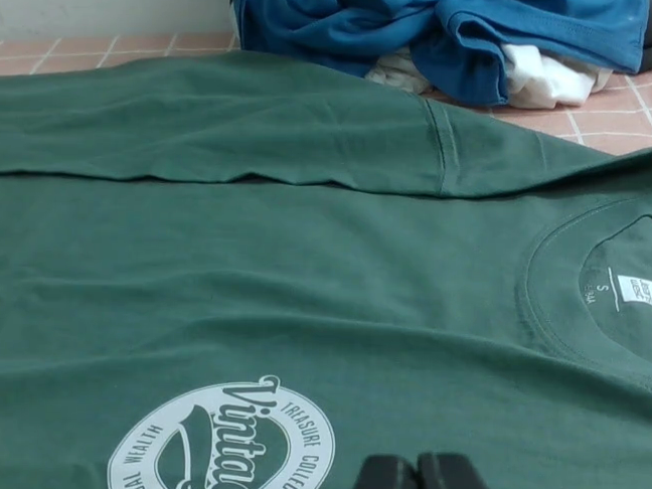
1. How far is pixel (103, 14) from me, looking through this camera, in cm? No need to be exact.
Looks like 77 cm.
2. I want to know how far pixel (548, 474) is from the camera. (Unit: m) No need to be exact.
I'd say 0.31 m.
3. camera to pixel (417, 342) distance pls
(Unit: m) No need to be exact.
Depth: 0.37 m.
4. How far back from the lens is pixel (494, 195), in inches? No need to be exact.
Around 19 in.
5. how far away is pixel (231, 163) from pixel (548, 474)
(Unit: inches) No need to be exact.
The distance is about 11 in.
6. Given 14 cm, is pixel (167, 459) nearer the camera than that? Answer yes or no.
No.
